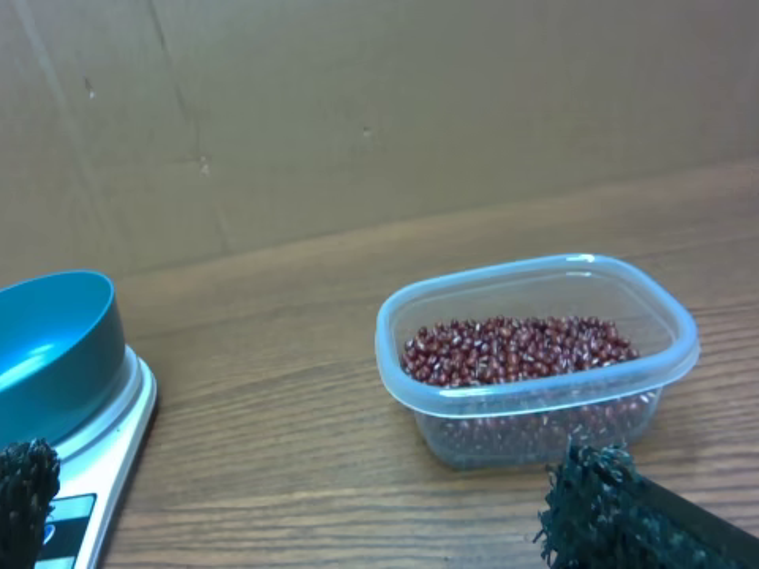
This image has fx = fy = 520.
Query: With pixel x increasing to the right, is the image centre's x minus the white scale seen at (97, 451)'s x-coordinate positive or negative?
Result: positive
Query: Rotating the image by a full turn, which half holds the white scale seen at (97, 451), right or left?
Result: left
